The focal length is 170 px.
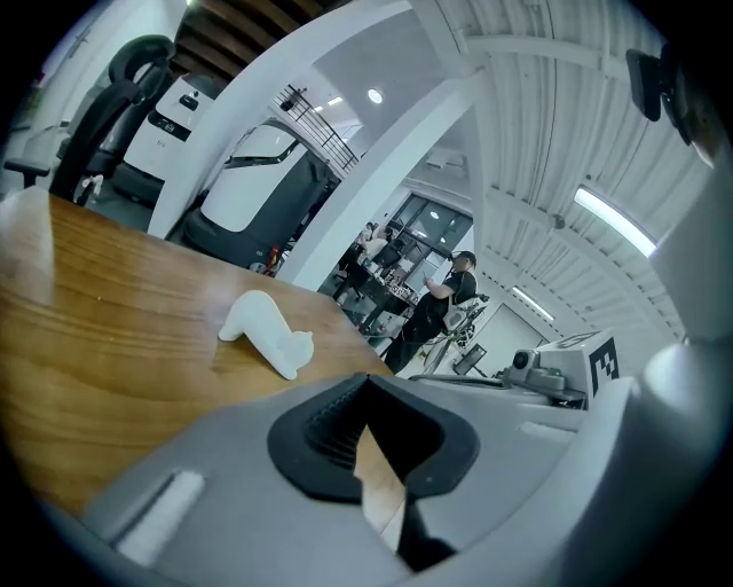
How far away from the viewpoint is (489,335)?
417.0 cm

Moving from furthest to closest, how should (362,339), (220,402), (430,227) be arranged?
1. (430,227)
2. (362,339)
3. (220,402)

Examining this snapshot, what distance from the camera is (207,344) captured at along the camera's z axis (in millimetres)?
192

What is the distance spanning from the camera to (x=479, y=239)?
2966 mm

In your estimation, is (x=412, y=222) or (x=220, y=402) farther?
(x=412, y=222)

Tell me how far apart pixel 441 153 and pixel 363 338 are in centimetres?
667.8

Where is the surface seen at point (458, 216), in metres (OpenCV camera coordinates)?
(3.358, -2.712, 5.533)

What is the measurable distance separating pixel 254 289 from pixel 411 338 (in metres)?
1.295

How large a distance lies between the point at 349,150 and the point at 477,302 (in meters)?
6.630

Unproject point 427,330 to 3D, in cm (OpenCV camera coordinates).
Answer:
(51.4, 32.8, 136.7)

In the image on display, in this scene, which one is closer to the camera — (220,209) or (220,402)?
(220,402)

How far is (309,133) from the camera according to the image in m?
4.162

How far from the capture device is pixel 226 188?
828mm

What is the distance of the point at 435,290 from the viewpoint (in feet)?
4.364

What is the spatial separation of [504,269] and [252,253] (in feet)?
14.216

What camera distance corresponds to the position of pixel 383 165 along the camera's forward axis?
2.854 ft

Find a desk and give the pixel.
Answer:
(126, 333)

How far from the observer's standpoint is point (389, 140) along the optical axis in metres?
0.883
